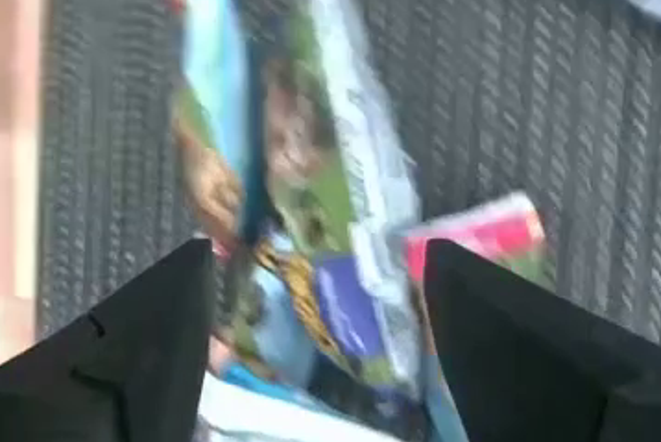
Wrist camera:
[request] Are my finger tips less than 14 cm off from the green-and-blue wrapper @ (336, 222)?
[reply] Yes
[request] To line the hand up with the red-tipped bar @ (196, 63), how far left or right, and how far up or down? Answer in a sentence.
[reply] I'd say 3.1 cm to the left and 2.0 cm up.
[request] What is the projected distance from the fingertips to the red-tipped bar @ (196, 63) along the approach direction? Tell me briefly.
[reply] 8.1 cm ahead.
